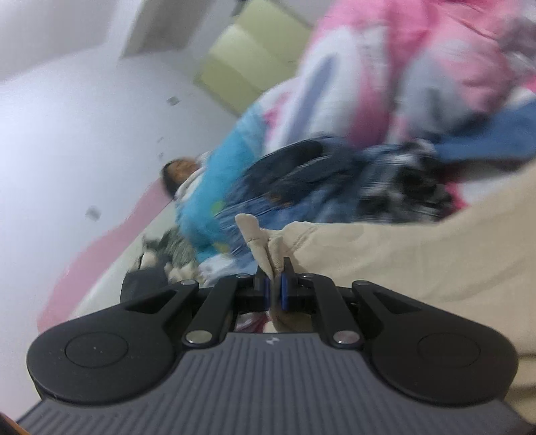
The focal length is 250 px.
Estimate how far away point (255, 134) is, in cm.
65.8
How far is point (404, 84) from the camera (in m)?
0.366
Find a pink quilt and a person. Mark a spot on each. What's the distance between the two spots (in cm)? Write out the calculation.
Pink quilt: pixel (419, 64), depth ~ 32.3 cm
Person: pixel (178, 171), depth ~ 128.4 cm
Difference in the image plane ~ 76.4 cm
Depth difference = 128.4 - 32.3 = 96.1 cm
Distance = sqrt(difference in the image plane**2 + depth difference**2) = sqrt(76.4**2 + 96.1**2) = 122.8 cm
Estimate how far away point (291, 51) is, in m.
1.762
